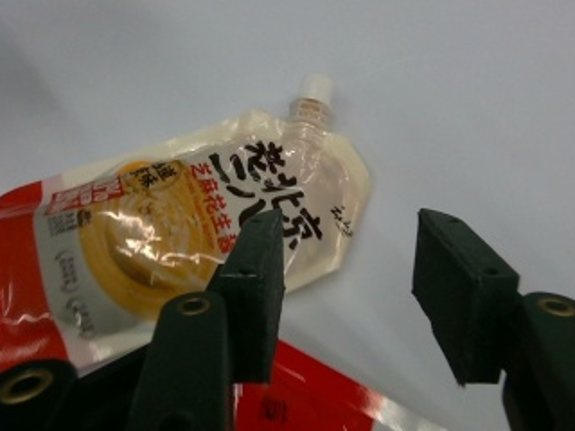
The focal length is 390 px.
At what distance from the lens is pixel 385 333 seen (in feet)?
0.521

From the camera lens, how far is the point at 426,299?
0.091 meters

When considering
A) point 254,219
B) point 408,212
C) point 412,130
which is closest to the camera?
point 254,219

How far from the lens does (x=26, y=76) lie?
22.6 cm

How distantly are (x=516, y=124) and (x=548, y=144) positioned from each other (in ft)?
0.066

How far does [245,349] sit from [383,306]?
10.2cm

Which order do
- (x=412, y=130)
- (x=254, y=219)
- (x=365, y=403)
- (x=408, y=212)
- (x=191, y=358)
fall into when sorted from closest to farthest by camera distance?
(x=191, y=358) → (x=254, y=219) → (x=365, y=403) → (x=408, y=212) → (x=412, y=130)

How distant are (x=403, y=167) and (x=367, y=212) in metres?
0.033

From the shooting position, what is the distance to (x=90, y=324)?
148 mm

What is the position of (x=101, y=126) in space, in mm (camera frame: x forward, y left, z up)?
(210, 96, 46)

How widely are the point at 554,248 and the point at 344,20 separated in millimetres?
182

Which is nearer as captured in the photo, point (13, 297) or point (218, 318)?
point (218, 318)

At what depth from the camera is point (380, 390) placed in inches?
5.87

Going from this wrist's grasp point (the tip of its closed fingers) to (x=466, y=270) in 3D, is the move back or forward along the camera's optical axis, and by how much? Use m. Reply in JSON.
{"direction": "back", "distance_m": 0.040}

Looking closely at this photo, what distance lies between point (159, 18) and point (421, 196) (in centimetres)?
19.4

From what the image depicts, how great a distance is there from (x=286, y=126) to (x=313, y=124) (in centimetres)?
1.4

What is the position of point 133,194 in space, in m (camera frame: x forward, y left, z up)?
(0.168, 0.064, 0.009)

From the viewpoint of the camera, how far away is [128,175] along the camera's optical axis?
177 millimetres

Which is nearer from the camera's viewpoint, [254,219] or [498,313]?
[498,313]

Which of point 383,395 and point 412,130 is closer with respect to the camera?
point 383,395

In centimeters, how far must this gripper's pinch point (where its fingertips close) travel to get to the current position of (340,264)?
5.9

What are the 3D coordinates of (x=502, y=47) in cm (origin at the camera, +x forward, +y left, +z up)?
(23.7, -13.7, 10.7)

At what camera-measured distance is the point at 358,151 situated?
20.1 centimetres

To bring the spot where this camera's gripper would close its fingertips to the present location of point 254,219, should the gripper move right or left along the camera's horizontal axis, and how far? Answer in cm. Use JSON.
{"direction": "left", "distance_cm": 2.6}

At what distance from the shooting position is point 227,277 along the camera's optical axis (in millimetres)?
74

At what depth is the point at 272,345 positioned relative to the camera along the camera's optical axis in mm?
83

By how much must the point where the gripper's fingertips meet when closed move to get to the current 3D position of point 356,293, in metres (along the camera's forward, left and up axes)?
(0.055, -0.013, -0.027)
